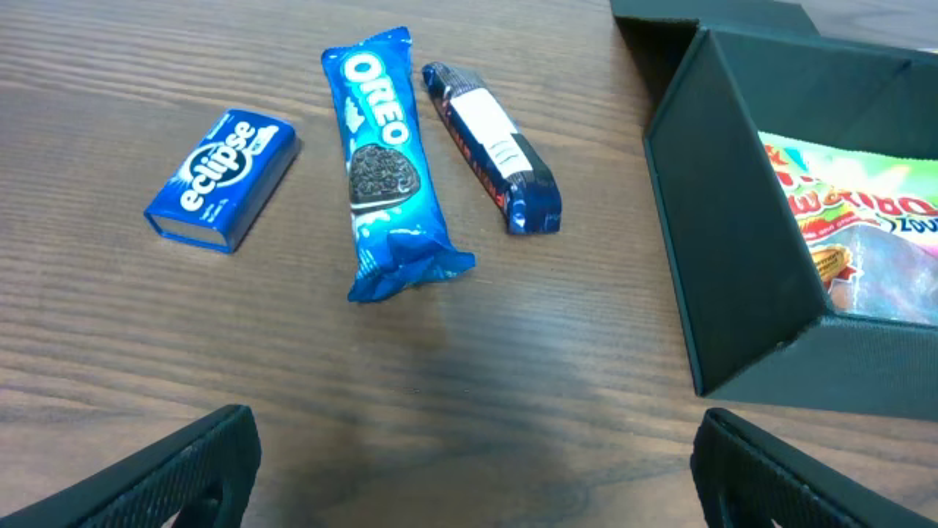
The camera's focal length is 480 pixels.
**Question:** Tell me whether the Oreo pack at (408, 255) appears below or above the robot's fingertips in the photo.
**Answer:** above

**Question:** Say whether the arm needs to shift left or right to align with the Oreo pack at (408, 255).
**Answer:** left

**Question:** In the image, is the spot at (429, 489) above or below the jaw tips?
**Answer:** below

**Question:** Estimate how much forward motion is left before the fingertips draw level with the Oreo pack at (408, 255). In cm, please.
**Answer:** 11.4

